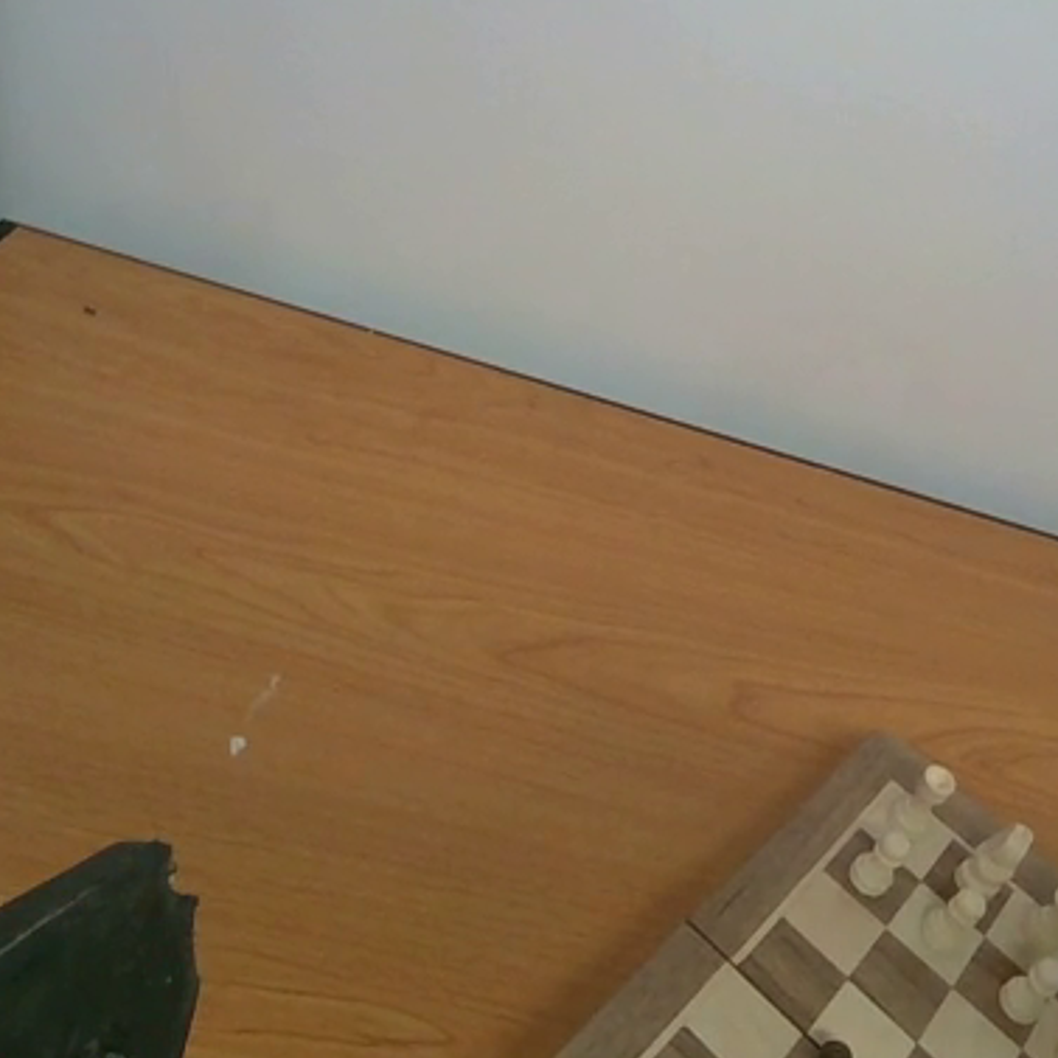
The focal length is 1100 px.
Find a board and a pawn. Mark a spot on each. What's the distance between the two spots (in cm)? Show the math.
Board: pixel (787, 963), depth ~ 38.3 cm
Pawn: pixel (1025, 992), depth ~ 39.4 cm
Gap in the image plane ~ 8.9 cm
Depth gap = 39.4 - 38.3 = 1.1 cm
Total distance = sqrt(gap in the image plane**2 + depth gap**2) = sqrt(8.9**2 + 1.1**2) = 9.0 cm
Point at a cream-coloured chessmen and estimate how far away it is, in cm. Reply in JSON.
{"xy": [868, 871], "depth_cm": 41.7}
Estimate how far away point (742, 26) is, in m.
0.526
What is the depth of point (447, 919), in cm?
38.3
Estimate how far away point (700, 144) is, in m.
0.567
